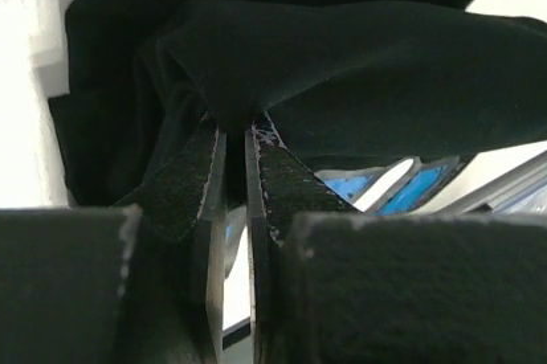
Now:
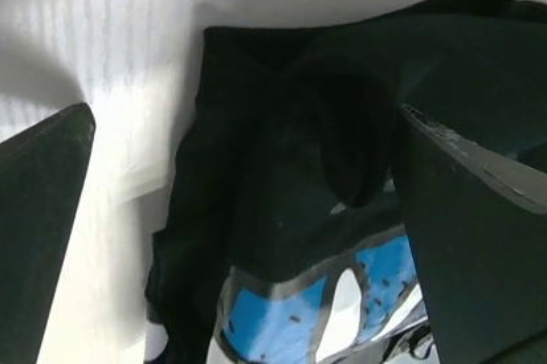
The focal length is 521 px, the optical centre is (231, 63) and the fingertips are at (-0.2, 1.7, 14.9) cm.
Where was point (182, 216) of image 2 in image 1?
[75, 87]
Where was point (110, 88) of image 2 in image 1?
out of view
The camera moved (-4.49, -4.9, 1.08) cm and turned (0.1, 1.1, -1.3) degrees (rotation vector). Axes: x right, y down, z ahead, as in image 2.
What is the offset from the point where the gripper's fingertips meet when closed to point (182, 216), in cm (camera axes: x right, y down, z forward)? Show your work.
Same point in image 1: (75, 87)
Lens distortion: small
Without the rotation = (75, 87) rotated by (-0.1, -1.1, 1.3) degrees = (64, 84)
Disparity in y = 84 - 216 = -132 px
Pixels from centre = 84 - 63 = 21 px
Depth = (focal length * move down - pixels from centre * move ahead) / disparity = (521 * (-4.9) - 21 * 1.08) / (-132) = (-2552.9 - 22.68) / (-132) = -2575.58 / (-132) = 19.5 cm
Right of the camera = (x - centre x) * depth / focal length = (182 - 231) * 19.5 / 521 = -1.8 cm
Down from the camera = (y - centre y) * depth / focal length = (216 - 63) * 19.5 / 521 = 5.7 cm
From the fingertips = (right, down, depth) - fingertips = (-1.8, 5.7, 19.5) - (-0.2, 1.7, 14.9) = (-1.6, 4.0, 4.6) cm
If I closed now, would that point be between the fingertips? no
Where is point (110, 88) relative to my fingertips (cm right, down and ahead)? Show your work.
Same point in image 1: out of view, so can't triangulate
Depth by eye: about 14.8 cm
Right of the camera = (x - centre x) * depth / focal length = (110 - 231) * 14.8 / 521 = -3.4 cm
Down from the camera = (y - centre y) * depth / focal length = (88 - 63) * 14.8 / 521 = 0.7 cm
From the fingertips = (right, down, depth) - fingertips = (-3.4, 0.7, 14.8) - (-0.2, 1.7, 14.9) = (-3.2, -1.0, -0.1) cm
If I closed now, would that point be between the fingertips? maybe
